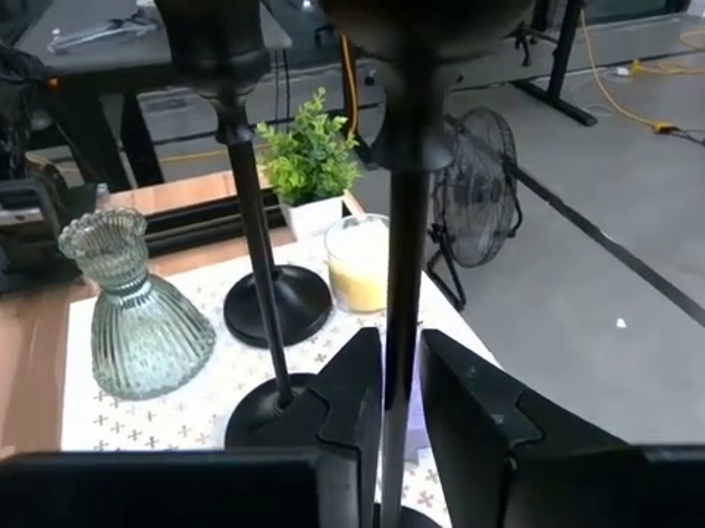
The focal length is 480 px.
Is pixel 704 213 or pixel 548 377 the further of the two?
pixel 704 213

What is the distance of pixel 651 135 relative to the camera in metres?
2.64

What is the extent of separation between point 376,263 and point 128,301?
13.6 centimetres

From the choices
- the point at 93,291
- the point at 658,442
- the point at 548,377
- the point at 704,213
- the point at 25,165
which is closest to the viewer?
the point at 25,165

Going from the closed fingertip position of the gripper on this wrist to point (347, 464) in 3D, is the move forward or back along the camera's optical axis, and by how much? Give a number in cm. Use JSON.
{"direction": "back", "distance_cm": 6.1}

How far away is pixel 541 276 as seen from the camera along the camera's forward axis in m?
1.80

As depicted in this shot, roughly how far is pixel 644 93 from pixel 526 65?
822mm

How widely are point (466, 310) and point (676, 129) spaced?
78.07 inches

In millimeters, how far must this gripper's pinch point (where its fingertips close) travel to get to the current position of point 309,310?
189

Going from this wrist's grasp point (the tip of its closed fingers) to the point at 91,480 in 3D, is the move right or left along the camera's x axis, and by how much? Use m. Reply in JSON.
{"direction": "left", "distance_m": 0.032}

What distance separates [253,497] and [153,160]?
59.37 inches

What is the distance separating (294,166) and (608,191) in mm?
2147

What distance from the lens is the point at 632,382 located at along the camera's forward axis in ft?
4.68

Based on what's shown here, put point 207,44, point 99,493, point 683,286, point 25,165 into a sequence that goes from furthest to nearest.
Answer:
point 683,286
point 25,165
point 207,44
point 99,493

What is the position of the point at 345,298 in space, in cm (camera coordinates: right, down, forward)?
(-0.4, 2.1, 29.6)

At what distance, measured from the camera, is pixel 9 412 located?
1.449 feet

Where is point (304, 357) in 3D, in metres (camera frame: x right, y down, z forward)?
(-0.028, 0.055, 0.279)

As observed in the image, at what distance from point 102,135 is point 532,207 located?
1.81 metres

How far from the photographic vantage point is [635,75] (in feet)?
10.95

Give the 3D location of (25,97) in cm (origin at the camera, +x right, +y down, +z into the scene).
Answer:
(-41.5, -21.2, 60.8)

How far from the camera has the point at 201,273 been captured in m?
0.34

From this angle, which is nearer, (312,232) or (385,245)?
(385,245)

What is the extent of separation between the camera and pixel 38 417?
438 millimetres

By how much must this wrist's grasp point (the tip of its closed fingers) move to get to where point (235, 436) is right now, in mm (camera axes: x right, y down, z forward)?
(-69, 65, 123)

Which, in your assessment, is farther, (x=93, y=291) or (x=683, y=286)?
(x=683, y=286)

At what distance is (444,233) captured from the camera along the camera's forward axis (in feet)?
5.85

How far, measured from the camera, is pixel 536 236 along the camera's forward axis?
6.531 feet
